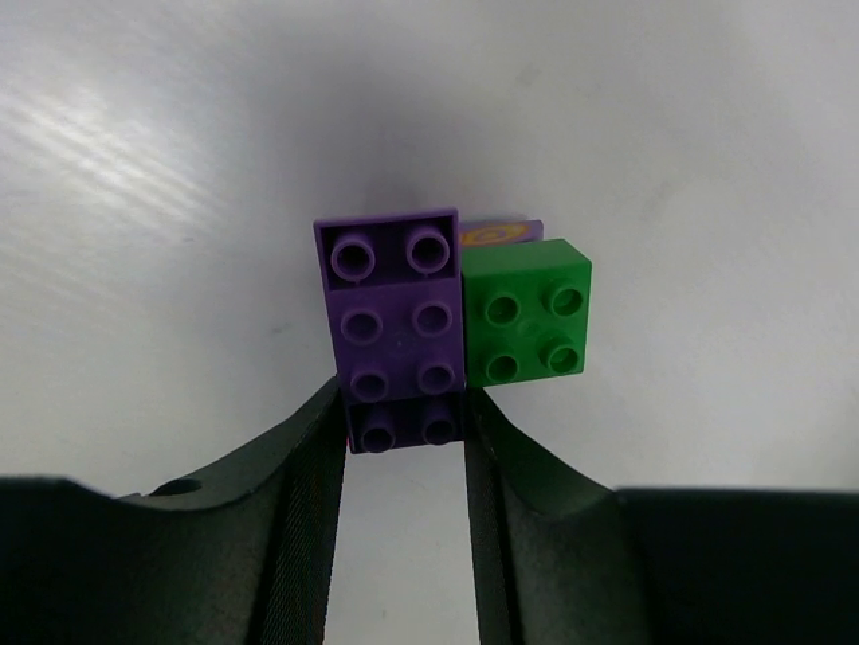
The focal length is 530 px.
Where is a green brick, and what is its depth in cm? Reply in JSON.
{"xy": [526, 292], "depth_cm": 12.3}
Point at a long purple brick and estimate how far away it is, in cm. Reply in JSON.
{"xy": [392, 281], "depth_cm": 11.6}
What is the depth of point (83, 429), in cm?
16.6
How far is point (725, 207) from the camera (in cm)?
17.8
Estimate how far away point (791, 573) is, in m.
0.031
